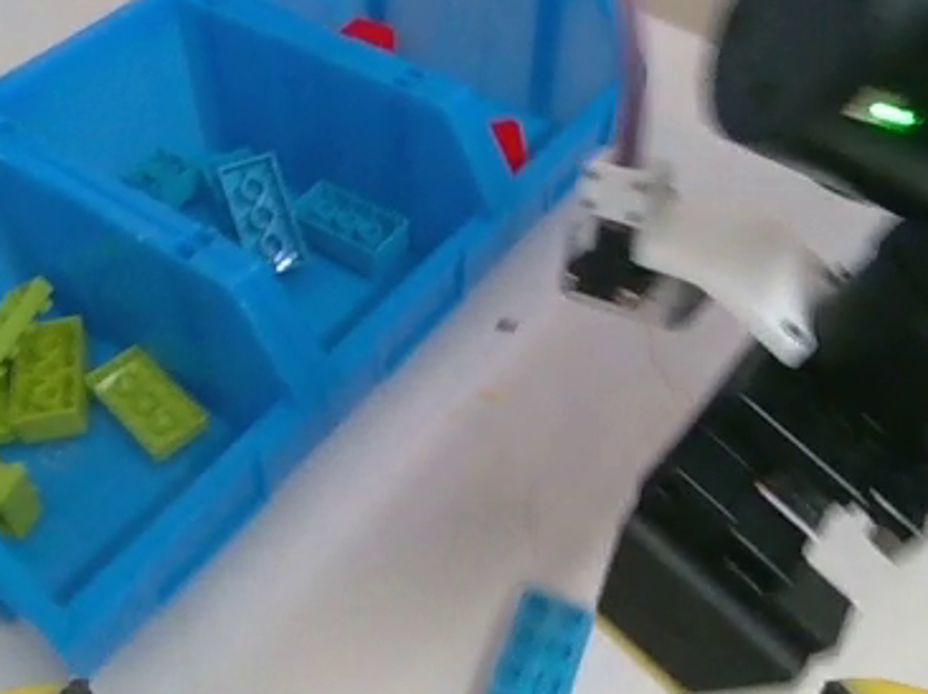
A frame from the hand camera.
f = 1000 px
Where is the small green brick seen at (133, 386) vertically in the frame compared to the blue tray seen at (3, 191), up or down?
Down
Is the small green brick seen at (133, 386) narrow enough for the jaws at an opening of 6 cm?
Yes
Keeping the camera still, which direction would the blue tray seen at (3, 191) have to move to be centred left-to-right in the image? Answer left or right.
Right
